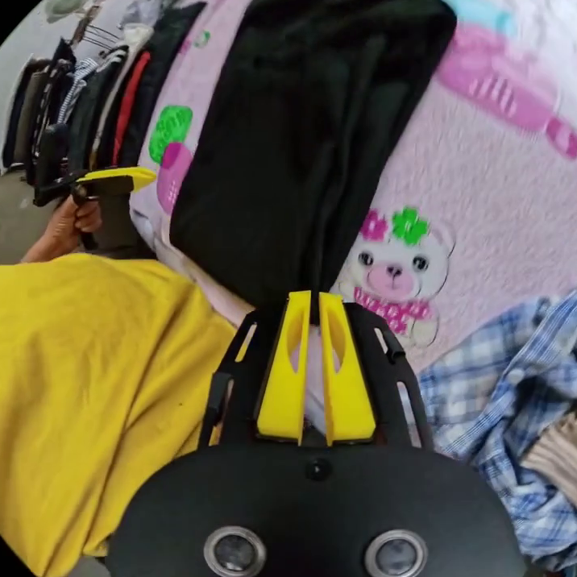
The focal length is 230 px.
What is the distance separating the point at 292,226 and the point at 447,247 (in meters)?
0.153

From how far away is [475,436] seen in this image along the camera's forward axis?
5.70 inches

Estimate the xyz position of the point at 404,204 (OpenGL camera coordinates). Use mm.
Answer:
(107, 80, -184)

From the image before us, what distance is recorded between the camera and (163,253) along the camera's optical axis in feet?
1.390

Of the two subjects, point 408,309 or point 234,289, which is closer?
point 408,309

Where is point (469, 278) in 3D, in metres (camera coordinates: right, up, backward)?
(0.163, 0.010, -0.162)

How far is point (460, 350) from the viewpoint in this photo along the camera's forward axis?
171 mm

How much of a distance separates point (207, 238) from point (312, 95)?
0.716 ft

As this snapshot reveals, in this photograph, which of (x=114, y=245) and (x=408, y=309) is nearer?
(x=408, y=309)

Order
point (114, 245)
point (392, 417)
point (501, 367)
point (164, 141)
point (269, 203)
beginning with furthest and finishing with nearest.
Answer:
point (114, 245)
point (164, 141)
point (269, 203)
point (501, 367)
point (392, 417)

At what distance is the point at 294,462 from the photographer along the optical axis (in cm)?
4.4

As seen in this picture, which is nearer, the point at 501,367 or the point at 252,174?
the point at 501,367

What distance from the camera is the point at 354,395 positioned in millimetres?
65

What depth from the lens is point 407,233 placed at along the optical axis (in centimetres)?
18.8

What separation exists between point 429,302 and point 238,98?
342 mm

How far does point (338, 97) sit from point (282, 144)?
0.260ft

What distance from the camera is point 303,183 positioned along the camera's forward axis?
212mm

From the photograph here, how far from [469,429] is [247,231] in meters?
0.326

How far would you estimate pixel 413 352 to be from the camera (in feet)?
0.667

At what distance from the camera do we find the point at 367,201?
0.633 ft

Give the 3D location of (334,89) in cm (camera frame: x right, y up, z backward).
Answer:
(3.9, 19.3, -16.6)

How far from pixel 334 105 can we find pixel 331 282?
0.180 m

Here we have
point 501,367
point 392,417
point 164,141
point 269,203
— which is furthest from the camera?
point 164,141
